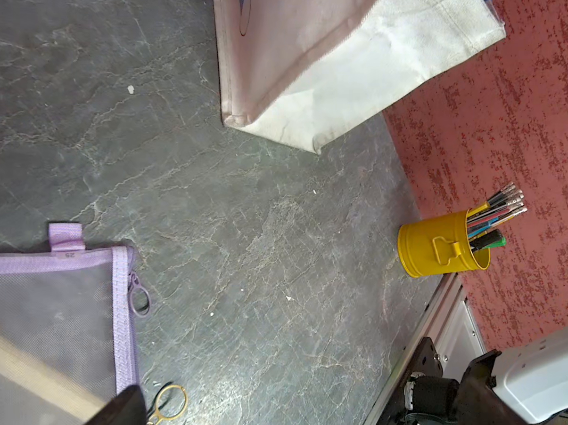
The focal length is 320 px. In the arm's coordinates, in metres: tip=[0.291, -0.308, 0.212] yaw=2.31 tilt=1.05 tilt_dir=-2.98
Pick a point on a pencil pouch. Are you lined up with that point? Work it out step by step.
Pencil pouch: pixel (12, 353)
Spot straight below the gripper: (114, 363)
Gap right in the picture ≈ -0.058 m
Gap up in the picture ≈ 0.008 m
Picture right, in the arm's axes = (cos(yaw), sin(yaw)) = (cos(2.31), sin(2.31)) = (-0.674, 0.739)
Picture up, in the arm's axes = (-sin(yaw), cos(yaw)) = (-0.739, -0.674)
Move = gap right * picture right + gap up * picture up = -0.058 * (-0.674, 0.739) + 0.008 * (-0.739, -0.674) = (0.033, -0.048) m
Goal = tip + move = (0.291, -0.308) + (0.033, -0.048) = (0.324, -0.356) m
Length of the move = sqrt(0.033^2 + (-0.048)^2) = 0.058 m
Lined up (within 0.02 m)? 0.058 >= 0.02, so no
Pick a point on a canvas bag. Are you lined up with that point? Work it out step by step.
Canvas bag: pixel (346, 19)
Spot straight below the gripper: (114, 363)
Gap right in the picture ≈ 0.075 m
Gap up in the picture ≈ 0.232 m
Picture right, in the arm's axes = (cos(yaw), sin(yaw)) = (cos(2.31), sin(2.31)) = (-0.674, 0.739)
Picture up, in the arm's axes = (-sin(yaw), cos(yaw)) = (-0.739, -0.674)
Move = gap right * picture right + gap up * picture up = 0.075 * (-0.674, 0.739) + 0.232 * (-0.739, -0.674) = (-0.222, -0.101) m
Goal = tip + move = (0.291, -0.308) + (-0.222, -0.101) = (0.069, -0.409) m
Length of the move = sqrt((-0.222)^2 + (-0.101)^2) = 0.244 m
Lined up (within 0.02 m)? 0.244 >= 0.02, so no
